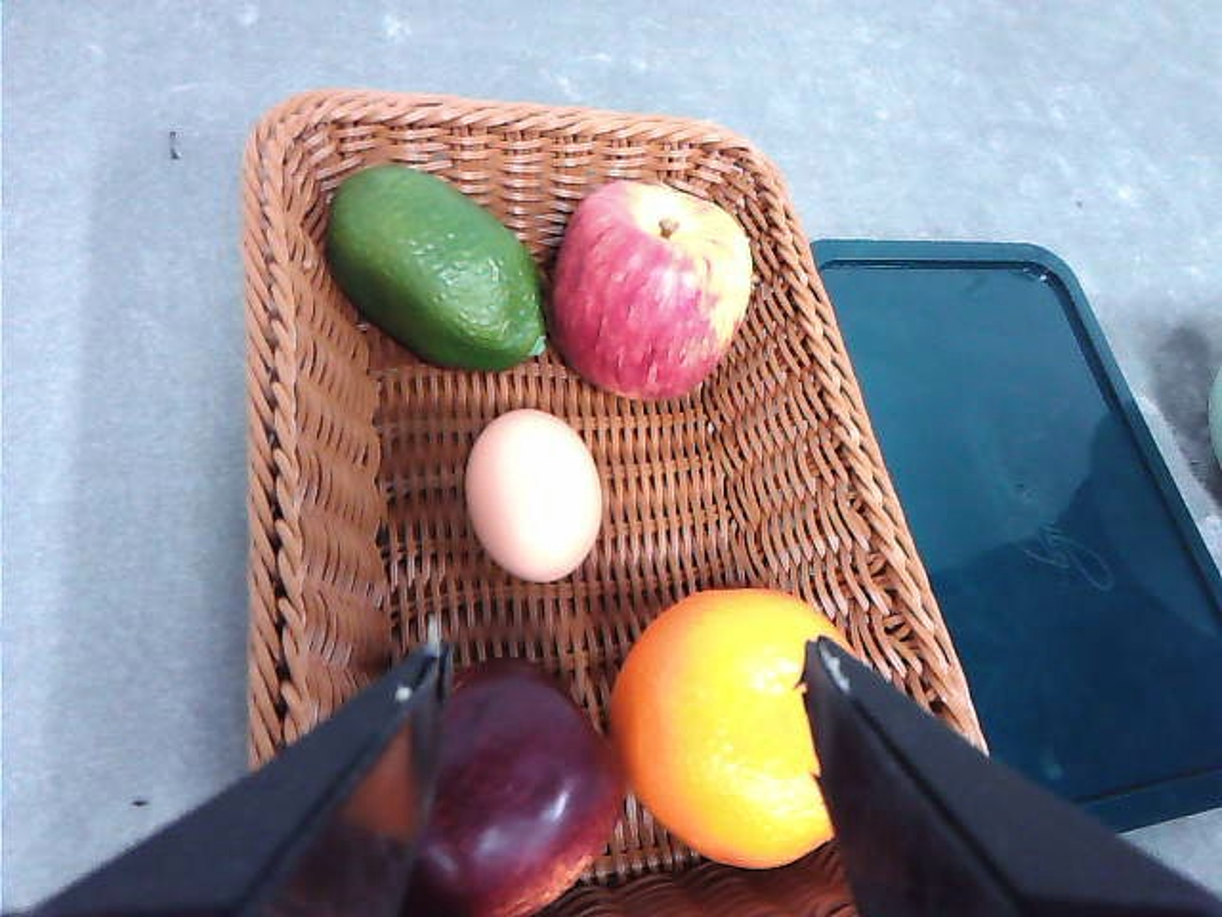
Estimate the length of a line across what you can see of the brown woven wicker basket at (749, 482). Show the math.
Physical span: about 19.6 cm
Edges: (251, 428), (864, 411)
Span in the image = sqrt((864 - 251)^2 + (428 - 411)^2) = 613 px
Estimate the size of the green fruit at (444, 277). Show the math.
Physical span: about 8.6 cm
Edges: (334, 198), (543, 348)
Span in the image = sqrt((543 - 334)^2 + (348 - 198)^2) = 257 px
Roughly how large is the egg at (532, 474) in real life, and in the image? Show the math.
Physical span: about 5.7 cm
Edges: (532, 409), (532, 579)
Span in the image = 579 - 409 = 170 px
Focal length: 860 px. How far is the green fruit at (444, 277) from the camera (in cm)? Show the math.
Depth = focal length * physical span / span in the image = 860 * 8.6 / 257 = 28.8 cm
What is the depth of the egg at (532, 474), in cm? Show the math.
Depth = focal length * physical span / span in the image = 860 * 5.7 / 170 = 28.8 cm
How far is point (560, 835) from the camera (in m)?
0.213
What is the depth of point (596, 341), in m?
0.300
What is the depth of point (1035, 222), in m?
0.480
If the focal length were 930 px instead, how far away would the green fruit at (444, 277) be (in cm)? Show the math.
Depth = focal length * physical span / span in the image = 930 * 8.6 / 257 = 31.1 cm
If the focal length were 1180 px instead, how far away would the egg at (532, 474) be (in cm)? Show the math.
Depth = focal length * physical span / span in the image = 1180 * 5.7 / 170 = 39.6 cm
